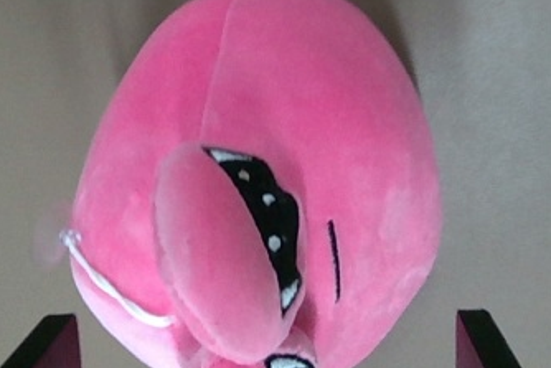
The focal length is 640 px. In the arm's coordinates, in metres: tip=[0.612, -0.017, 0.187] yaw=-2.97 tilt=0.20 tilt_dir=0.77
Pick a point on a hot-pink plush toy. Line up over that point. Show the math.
Hot-pink plush toy: at (253, 235)
Where the gripper would land: (279, 295)
Gap right in the image ≈ -0.007 m
Gap up in the image ≈ 0.016 m
Image right, in the arm's axes = (cos(yaw), sin(yaw)) = (cos(-2.97), sin(-2.97)) = (-0.985, -0.171)
Image up, in the arm's axes = (-sin(yaw), cos(yaw)) = (0.171, -0.985)
Move = gap right * image right + gap up * image up = -0.007 * (-0.985, -0.171) + 0.016 * (0.171, -0.985) = (0.010, -0.015) m
Target = tip + move = (0.612, -0.017) + (0.010, -0.015) = (0.622, -0.032) m
Distance to move = sqrt(0.010^2 + (-0.015)^2) = 0.018 m
Lined up already (within 0.02 m)? 0.018 < 0.02, so yes
